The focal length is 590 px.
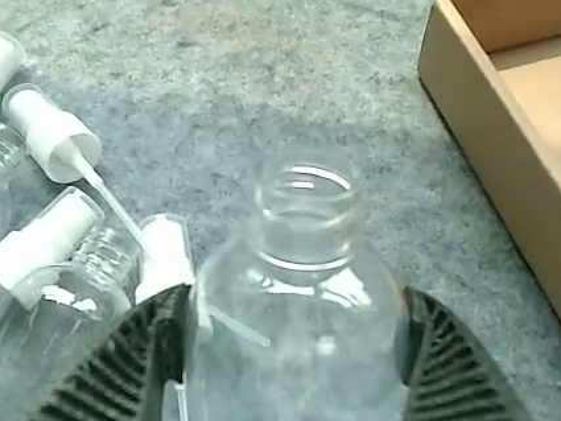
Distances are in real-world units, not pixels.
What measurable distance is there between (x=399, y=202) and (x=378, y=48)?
3.10 inches

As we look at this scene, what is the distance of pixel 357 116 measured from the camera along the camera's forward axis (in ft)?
0.81

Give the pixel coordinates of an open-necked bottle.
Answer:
(305,221)

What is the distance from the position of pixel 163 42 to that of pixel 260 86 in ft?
0.17

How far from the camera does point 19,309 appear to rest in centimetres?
20.5

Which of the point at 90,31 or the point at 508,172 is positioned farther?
the point at 90,31

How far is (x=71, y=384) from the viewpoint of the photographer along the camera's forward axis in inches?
3.67

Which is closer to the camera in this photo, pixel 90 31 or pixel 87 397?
pixel 87 397

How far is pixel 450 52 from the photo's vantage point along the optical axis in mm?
222

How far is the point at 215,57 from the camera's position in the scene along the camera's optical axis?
26.0 cm

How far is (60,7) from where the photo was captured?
0.894 feet

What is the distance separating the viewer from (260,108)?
247mm

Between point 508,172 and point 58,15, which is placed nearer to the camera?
point 508,172

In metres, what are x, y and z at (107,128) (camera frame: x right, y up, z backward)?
(-0.071, 0.034, -0.241)

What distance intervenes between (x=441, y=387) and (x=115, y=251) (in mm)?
129

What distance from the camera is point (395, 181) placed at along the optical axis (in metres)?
0.23

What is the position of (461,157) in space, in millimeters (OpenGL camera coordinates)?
(72, 21, -238)

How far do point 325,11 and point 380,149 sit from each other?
8.0 centimetres
